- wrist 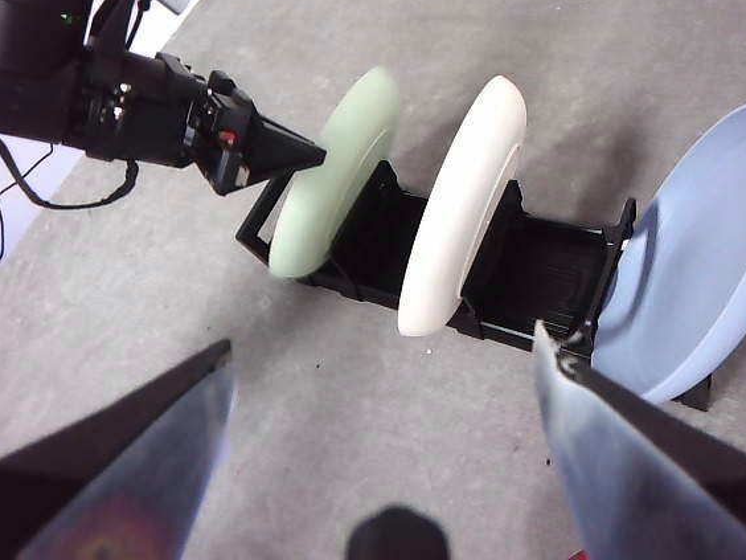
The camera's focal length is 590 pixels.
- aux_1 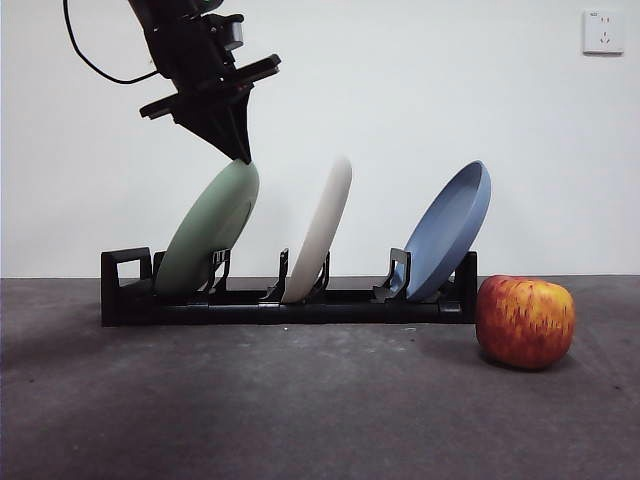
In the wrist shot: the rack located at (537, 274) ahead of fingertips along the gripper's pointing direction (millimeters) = 331
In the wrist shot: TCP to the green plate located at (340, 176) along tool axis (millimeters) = 313
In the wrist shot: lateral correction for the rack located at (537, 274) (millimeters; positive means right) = 123
